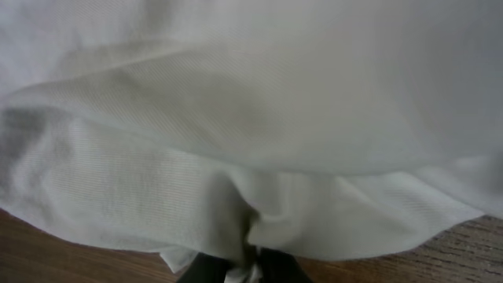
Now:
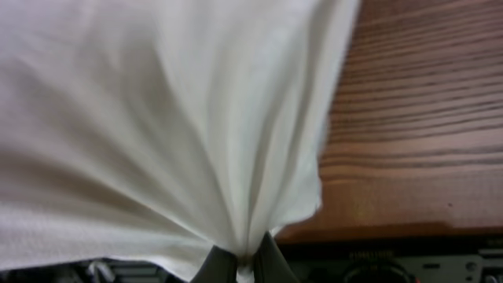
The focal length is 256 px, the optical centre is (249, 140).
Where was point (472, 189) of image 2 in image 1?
out of view
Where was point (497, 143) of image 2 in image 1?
out of view
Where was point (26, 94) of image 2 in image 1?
out of view
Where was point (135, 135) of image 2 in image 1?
out of view
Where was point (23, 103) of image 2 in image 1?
out of view
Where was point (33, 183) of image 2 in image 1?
out of view
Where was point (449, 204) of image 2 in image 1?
out of view
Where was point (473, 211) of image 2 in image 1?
out of view
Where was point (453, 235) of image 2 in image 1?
out of view
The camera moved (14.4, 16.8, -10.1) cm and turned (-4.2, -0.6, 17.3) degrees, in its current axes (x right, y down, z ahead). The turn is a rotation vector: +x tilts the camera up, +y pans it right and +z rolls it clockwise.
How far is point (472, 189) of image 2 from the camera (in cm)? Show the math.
Same point in image 1: out of view, so can't triangulate
Depth by eye ~ 23.9 cm
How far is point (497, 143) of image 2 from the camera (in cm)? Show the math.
Same point in image 1: out of view, so can't triangulate
Depth by eye ~ 21.6 cm
